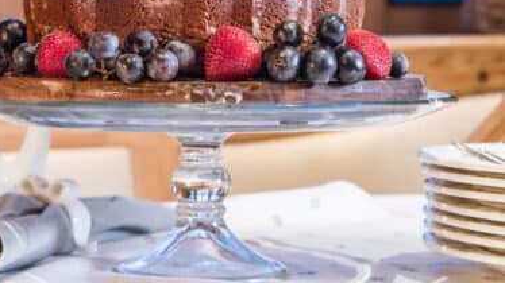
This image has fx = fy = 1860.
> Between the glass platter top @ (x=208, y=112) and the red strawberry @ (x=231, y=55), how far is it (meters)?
~0.06 m
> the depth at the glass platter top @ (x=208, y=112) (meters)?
~1.20 m
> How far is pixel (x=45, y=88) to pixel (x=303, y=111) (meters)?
~0.18 m
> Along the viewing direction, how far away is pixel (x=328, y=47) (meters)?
~1.27 m
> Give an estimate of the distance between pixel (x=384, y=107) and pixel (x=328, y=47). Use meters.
~0.07 m
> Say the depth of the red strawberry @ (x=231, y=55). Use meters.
~1.25 m
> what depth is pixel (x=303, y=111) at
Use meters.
~1.22 m
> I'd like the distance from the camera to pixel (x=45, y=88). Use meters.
~1.27 m
